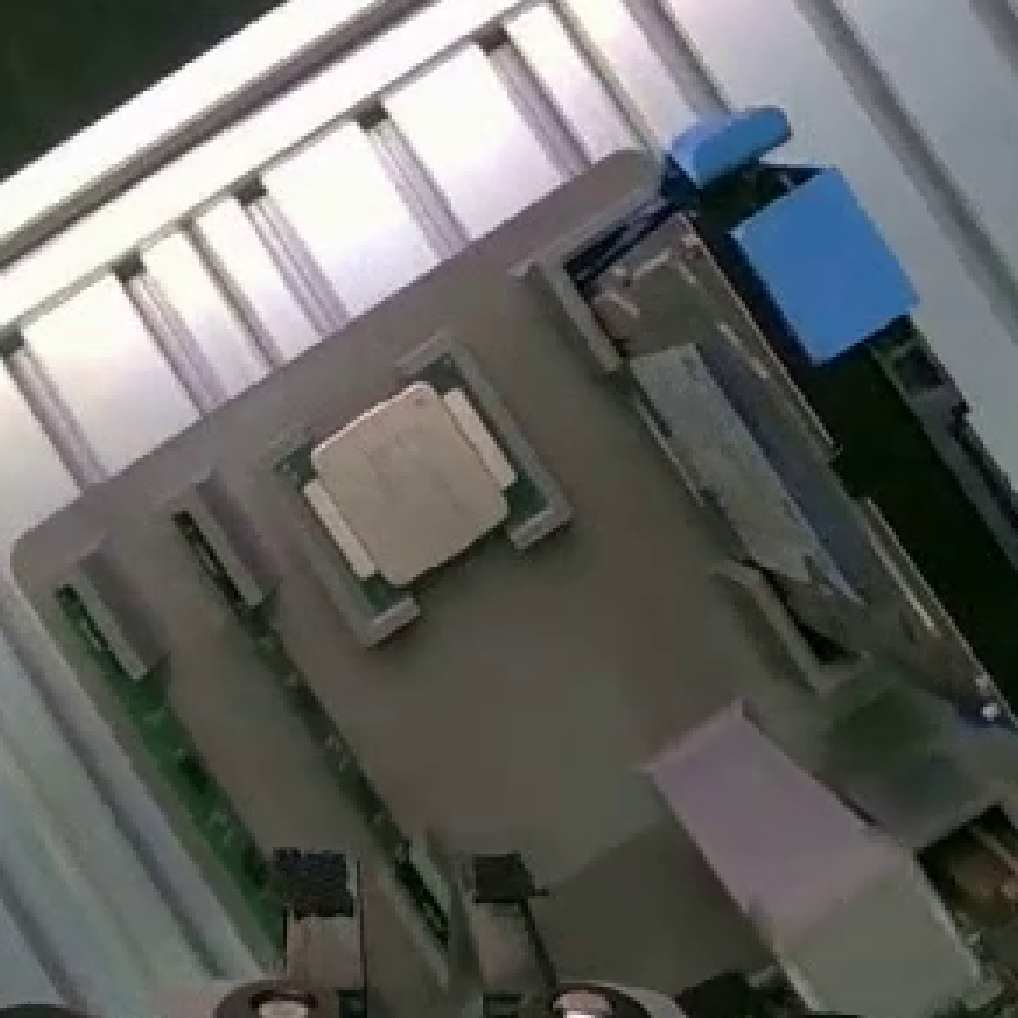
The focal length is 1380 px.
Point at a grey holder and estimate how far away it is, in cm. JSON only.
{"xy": [603, 666], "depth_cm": 36.8}
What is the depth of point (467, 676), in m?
0.369
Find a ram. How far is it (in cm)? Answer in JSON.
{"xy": [159, 732], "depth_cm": 35.7}
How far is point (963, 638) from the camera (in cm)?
22.0
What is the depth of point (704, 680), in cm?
36.7
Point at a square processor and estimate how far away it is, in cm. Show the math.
Pixel: (411, 488)
Endpoints: (331, 534), (488, 436)
Size in pixels = sqrt((488 - 331)**2 + (534 - 436)**2) = 185 px
Actual size ~ 4.8 cm
Depth = focal length * actual size / size in pixels = 1380 * 4.8 / 185 = 35.8 cm
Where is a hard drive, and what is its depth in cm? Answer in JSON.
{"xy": [865, 449], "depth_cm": 22.2}
